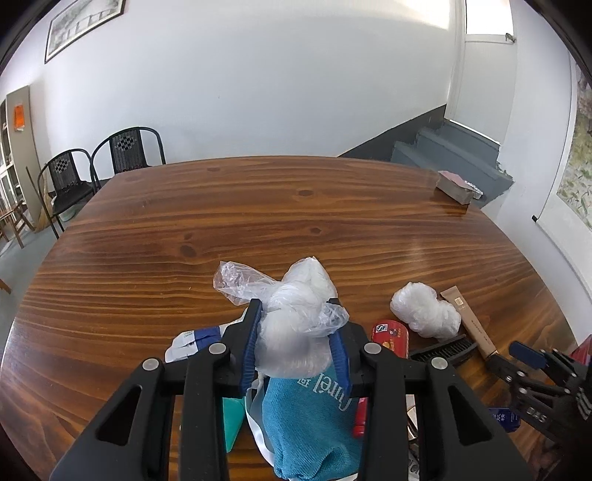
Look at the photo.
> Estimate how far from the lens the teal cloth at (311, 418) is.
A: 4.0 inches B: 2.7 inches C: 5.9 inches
A
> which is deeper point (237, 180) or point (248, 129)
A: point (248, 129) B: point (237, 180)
A
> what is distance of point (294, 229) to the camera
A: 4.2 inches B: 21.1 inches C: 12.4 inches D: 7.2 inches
C
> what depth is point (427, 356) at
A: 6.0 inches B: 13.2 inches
A
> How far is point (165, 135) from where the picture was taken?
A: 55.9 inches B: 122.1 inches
A
